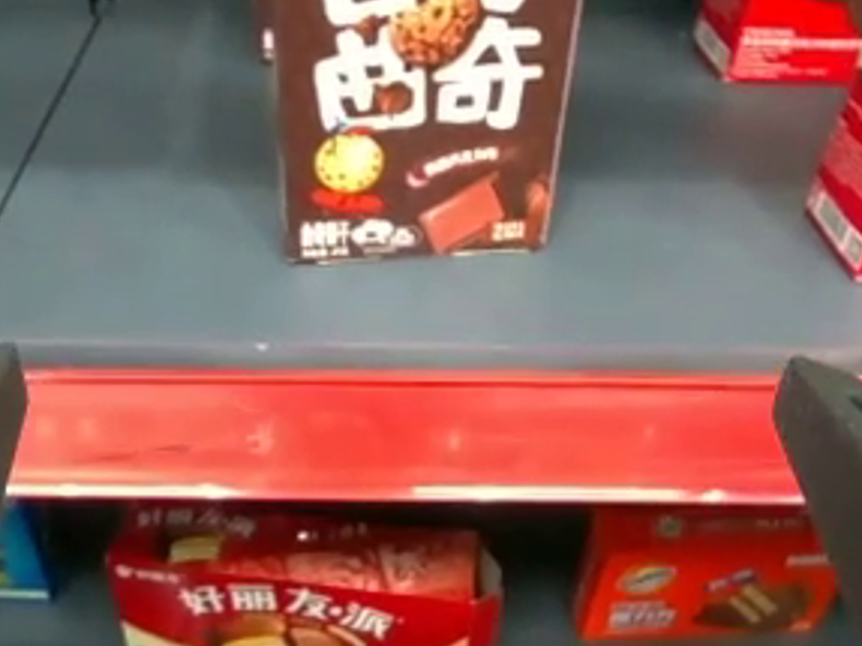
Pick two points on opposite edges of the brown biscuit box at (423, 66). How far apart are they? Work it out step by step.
Real size ≈ 8.9 cm
Edges: (277, 66), (572, 66)
Size in pixels = 572 - 277 = 295 px
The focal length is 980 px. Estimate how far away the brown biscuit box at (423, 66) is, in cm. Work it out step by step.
Depth = focal length × real size / size in pixels = 980 × 8.9 / 295 = 29.6 cm
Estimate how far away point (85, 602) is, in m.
0.705
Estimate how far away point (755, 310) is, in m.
0.311
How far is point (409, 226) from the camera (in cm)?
32.7
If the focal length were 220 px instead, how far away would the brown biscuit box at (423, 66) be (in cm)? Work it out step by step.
Depth = focal length × real size / size in pixels = 220 × 8.9 / 295 = 6.6 cm
